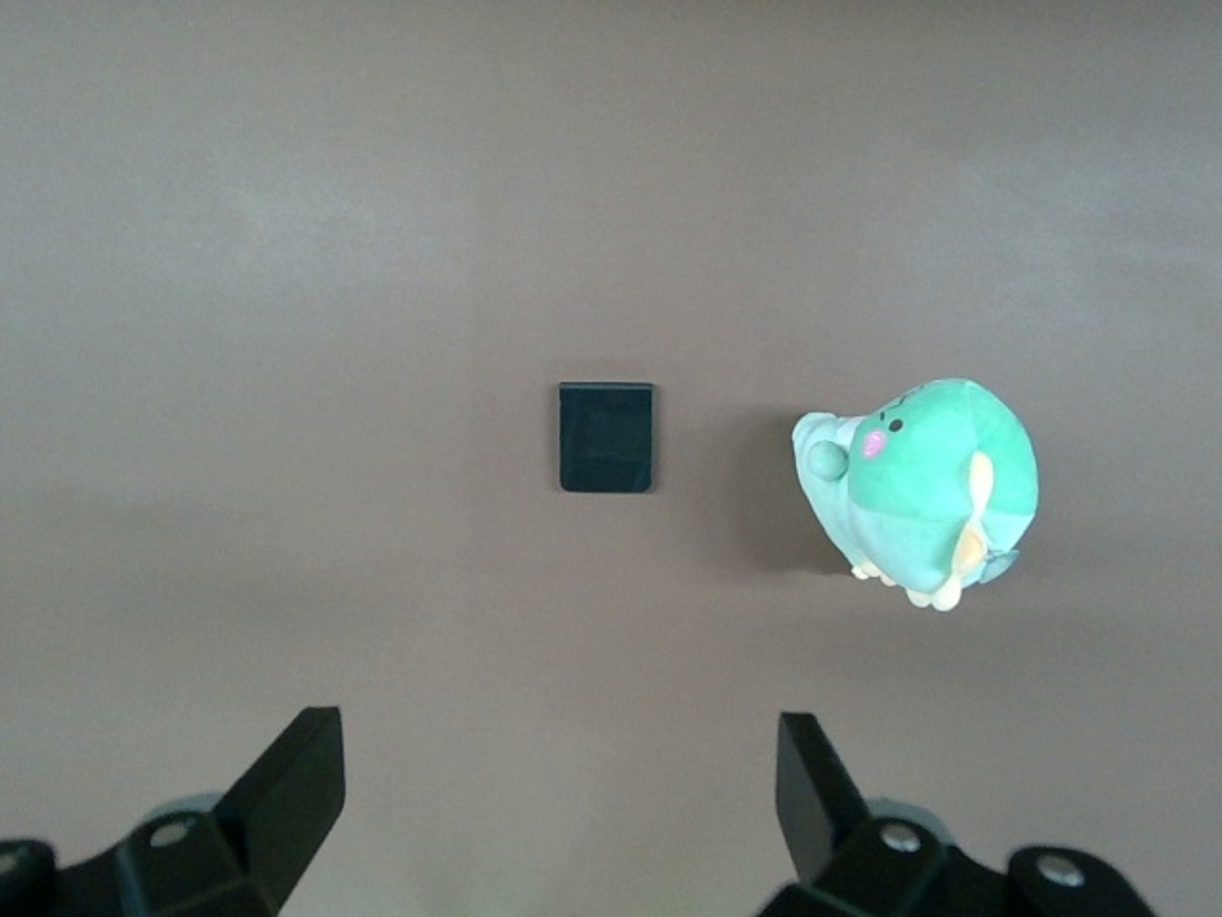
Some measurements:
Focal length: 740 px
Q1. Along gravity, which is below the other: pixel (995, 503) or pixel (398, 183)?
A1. pixel (398, 183)

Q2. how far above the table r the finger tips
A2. 421mm

